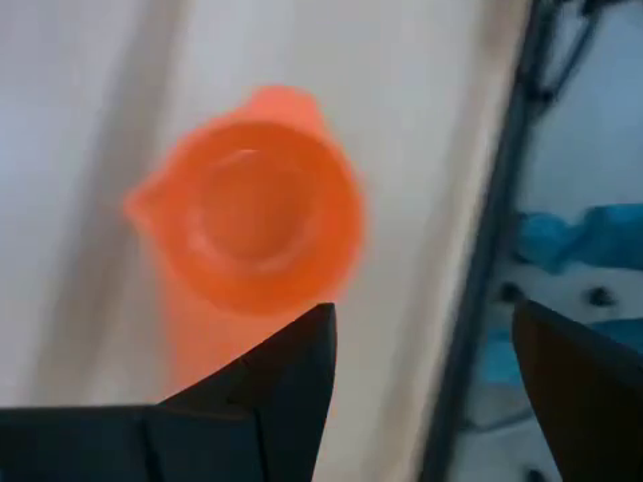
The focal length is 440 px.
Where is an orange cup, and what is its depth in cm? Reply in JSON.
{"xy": [244, 213], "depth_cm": 13.5}
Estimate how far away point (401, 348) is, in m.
0.18
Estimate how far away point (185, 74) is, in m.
0.14
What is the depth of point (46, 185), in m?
0.13
